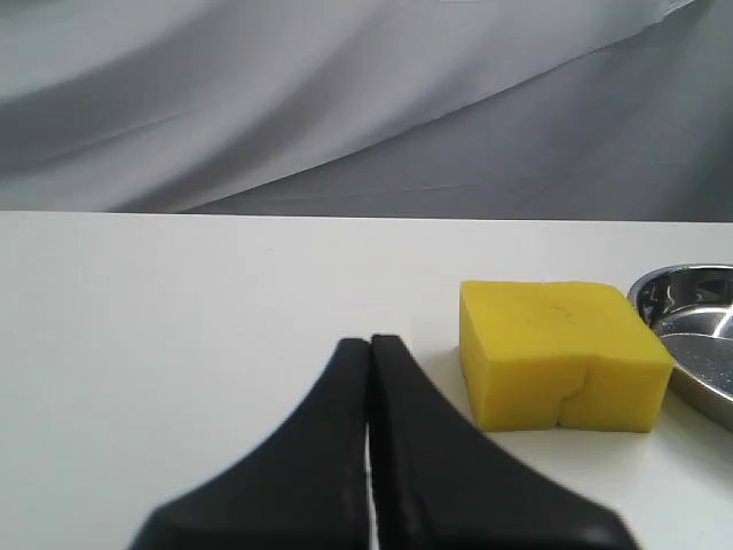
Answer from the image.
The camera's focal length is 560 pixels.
Tell me the distance between the camera and the spot at <682, 441>. In metres, please. Leave out the unit.
0.383

Tell me the distance between the camera and the spot at <649, 162>. In metres, please. Leave out the unit.
1.228

Tell me the distance between the camera and the spot at <41, 38>. In metres, please. Leave out the unit.
1.136

Tell me the distance between the camera and the spot at <41, 251>. In metres, please. Leave out the unit.
0.600

Tell me the distance between the camera and the spot at <217, 234>. In metres, please. Leave out the unit.
0.649

Tell me the distance between the camera and the spot at <87, 206>. In metres, please. Leave out the unit.
1.296

Let me know the depth of the spot at <49, 45>. In metres, please. Leave out the unit.
1.141

Using depth, how far is the spot at <49, 45> from the spot at <41, 38> in metres? Leave out the unit.
0.019

